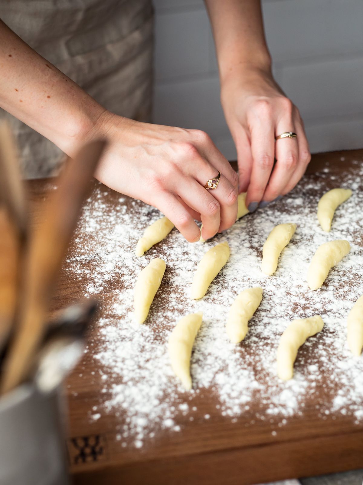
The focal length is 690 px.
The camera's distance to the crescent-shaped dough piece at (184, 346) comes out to 518 mm.
